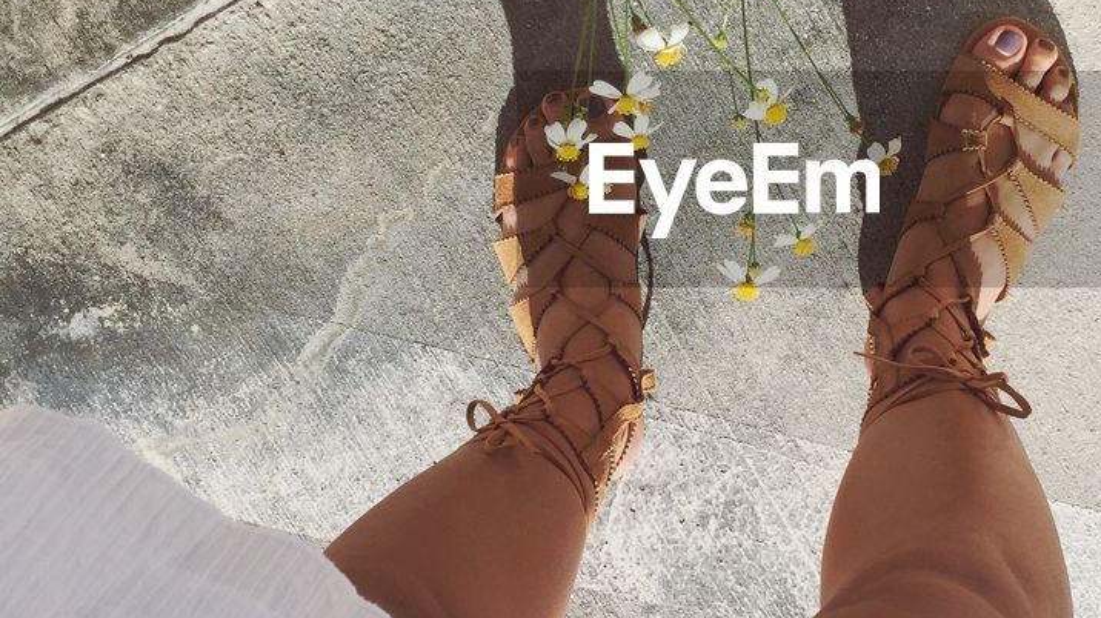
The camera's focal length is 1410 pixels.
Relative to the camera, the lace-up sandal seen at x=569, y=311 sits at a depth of 840 mm.
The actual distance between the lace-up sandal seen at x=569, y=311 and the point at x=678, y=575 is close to 198 mm.
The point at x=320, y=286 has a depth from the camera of 889 mm.
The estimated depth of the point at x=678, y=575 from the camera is 904 mm.
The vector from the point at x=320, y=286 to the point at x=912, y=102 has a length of 391 mm.
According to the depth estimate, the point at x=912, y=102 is 877 mm from the camera.
